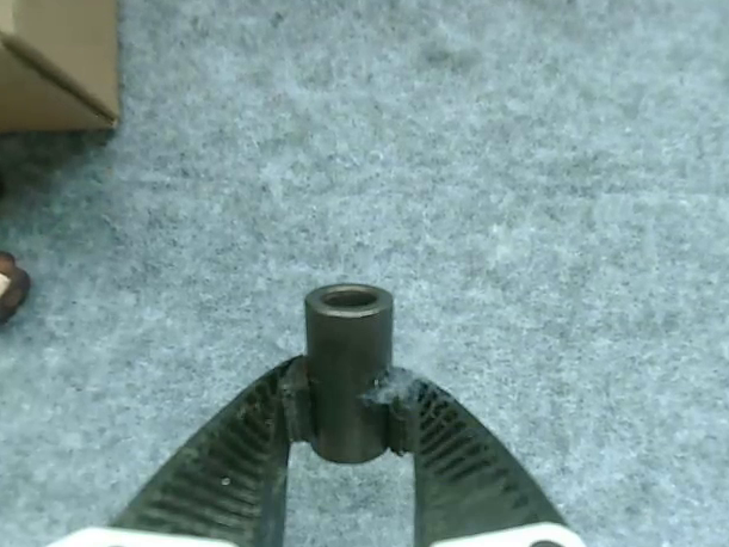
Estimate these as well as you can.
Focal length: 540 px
Could you estimate how far the spot at (x=137, y=165) is from the camera (mm)? A rough figure will do. Number only.
164
Tell me the distance from the camera to the dark sleeve at (x=348, y=364). (Unit: mm) A rough figure will do. Number only.
109
Guess how far the spot at (x=586, y=231) is from the lens. (Unit: mm) A rough figure will do. Number only.
158
How far is the spot at (x=85, y=492) from where the picture was taken (mm)? A rough figure will do. Number only.
158
From the camera's point of view, is the spot at (x=727, y=151) more than 100 millimetres away? Answer yes or no.
Yes
